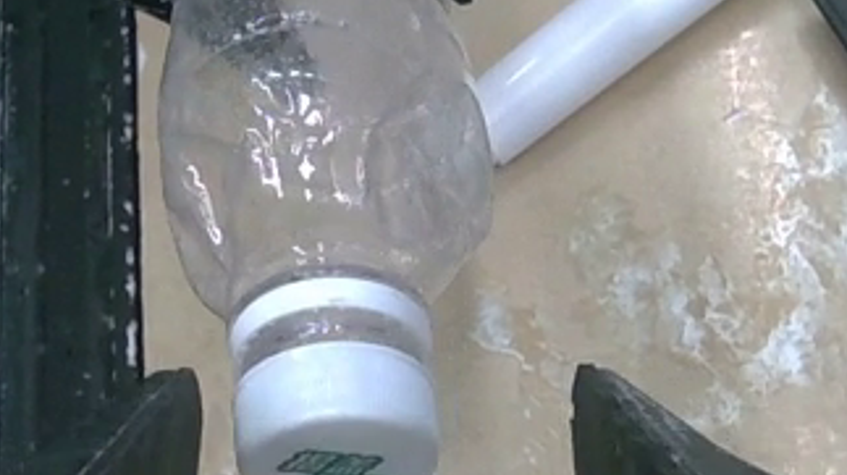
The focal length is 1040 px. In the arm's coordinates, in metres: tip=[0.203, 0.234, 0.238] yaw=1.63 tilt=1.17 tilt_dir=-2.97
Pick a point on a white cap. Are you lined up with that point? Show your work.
White cap: pixel (336, 415)
Spot straight below the gripper: (380, 391)
Error right in the image: about -0.002 m
Error up in the image: about -0.005 m
Image right, in the arm's axes = (cos(yaw), sin(yaw)) = (cos(1.63), sin(1.63)) = (-0.059, 0.998)
Image up, in the arm's axes = (-sin(yaw), cos(yaw)) = (-0.998, -0.059)
Move = error right * image right + error up * image up = -0.002 * (-0.059, 0.998) + (-0.005) * (-0.998, -0.059) = (0.005, -0.002) m
Target = tip + move = (0.203, 0.234) + (0.005, -0.002) = (0.208, 0.232) m
Distance to move = sqrt(0.005^2 + (-0.002)^2) = 0.005 m
Lined up (within 0.02 m)? 0.005 < 0.02, so yes
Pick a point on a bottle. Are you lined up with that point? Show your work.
Bottle: pixel (326, 158)
Spot straight below the gripper: (380, 391)
Error right in the image: about -0.008 m
Error up in the image: about 0.036 m
Image right, in the arm's axes = (cos(yaw), sin(yaw)) = (cos(1.63), sin(1.63)) = (-0.059, 0.998)
Image up, in the arm's axes = (-sin(yaw), cos(yaw)) = (-0.998, -0.059)
Move = error right * image right + error up * image up = -0.008 * (-0.059, 0.998) + 0.036 * (-0.998, -0.059) = (-0.035, -0.010) m
Target = tip + move = (0.203, 0.234) + (-0.035, -0.010) = (0.168, 0.224) m
Distance to move = sqrt((-0.035)^2 + (-0.010)^2) = 0.036 m
Lined up (within 0.02 m)? 0.036 >= 0.02, so no
